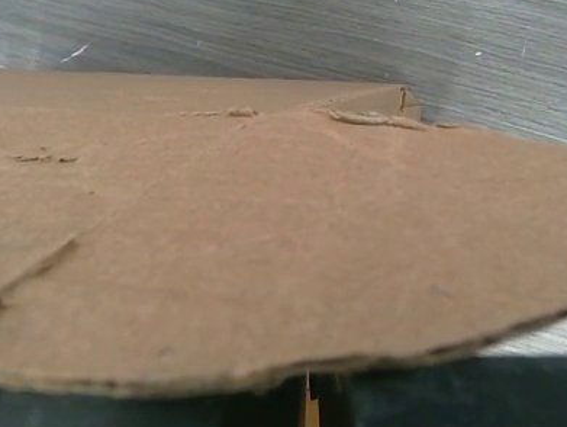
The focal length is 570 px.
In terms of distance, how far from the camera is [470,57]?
29.5cm

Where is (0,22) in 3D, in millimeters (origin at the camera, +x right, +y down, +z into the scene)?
(-193, -131, 393)

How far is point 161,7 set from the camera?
0.350m

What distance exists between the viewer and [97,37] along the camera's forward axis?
0.369 m

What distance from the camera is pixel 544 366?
34mm

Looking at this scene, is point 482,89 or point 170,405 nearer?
point 170,405

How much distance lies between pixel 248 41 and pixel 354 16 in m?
0.065

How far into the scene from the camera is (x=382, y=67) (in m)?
0.311

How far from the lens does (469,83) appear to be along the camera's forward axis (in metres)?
0.297

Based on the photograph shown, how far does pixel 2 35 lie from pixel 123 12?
9.9 centimetres

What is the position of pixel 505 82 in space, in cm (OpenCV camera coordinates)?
(11.7, -6.9, 29.1)

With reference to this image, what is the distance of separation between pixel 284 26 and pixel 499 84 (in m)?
0.125

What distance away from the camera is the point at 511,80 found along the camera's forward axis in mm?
290

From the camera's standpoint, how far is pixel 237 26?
336 millimetres

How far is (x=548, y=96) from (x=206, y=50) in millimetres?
198

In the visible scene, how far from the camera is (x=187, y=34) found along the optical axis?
34.8 cm

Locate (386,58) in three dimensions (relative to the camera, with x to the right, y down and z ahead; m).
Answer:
(0.057, -0.086, 0.310)

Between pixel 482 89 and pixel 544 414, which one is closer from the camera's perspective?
pixel 544 414
